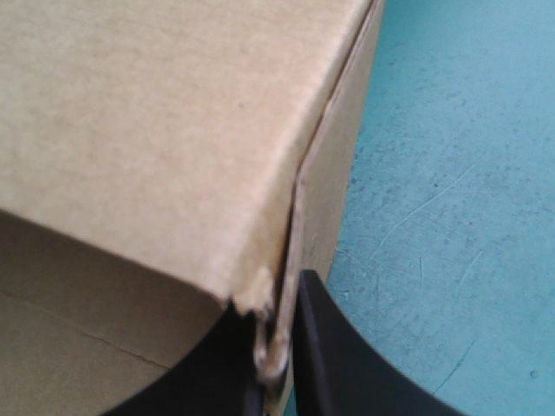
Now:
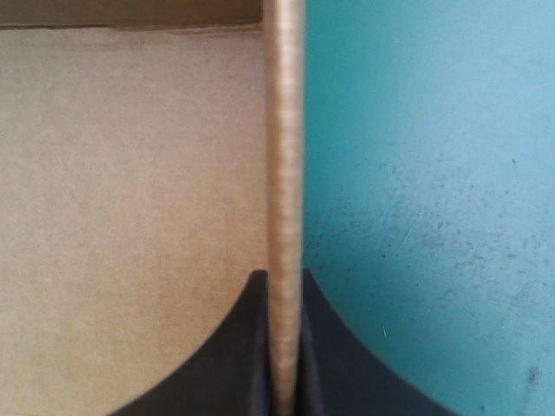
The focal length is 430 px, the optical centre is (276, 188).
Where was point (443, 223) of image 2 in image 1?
[511, 167]
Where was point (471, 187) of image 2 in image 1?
[547, 138]
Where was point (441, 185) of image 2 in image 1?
[515, 129]
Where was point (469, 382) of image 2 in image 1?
[517, 340]
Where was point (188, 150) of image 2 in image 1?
out of view
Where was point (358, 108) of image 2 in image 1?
[433, 33]
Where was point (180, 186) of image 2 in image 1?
out of view
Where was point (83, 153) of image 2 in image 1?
out of view
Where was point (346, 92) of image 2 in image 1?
[423, 16]
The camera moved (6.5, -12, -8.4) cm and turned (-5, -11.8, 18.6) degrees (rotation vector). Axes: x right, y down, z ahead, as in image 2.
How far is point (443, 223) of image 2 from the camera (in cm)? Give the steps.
Same point in image 1: (511, 167)
Lens distortion: small
Without the rotation = (511, 167) rotated by (5, 11.8, -18.6) degrees = (617, 21)
Parallax in y = 21 - 223 = -202 px
Pixels from centre = 21 - 188 = -167 px
Depth = (focal length * move down - pixels from centre * move ahead) / parallax = (430 * (-12) - (-167) * (-8.4)) / (-202) = (-5160 - 1402.8) / (-202) = -6562.8 / (-202) = 32.5 cm
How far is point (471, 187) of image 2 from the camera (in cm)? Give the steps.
Same point in image 1: (547, 138)
Lens distortion: small
Without the rotation = (547, 138) rotated by (5, 11.8, -18.6) degrees = (654, -29)
Parallax in y = -29 - 187 = -216 px
Pixels from centre = -29 - 188 = -217 px
Depth = (focal length * move down - pixels from centre * move ahead) / parallax = (430 * (-12) - (-217) * (-8.4)) / (-216) = (-5160 - 1822.8) / (-216) = -6982.8 / (-216) = 32.3 cm
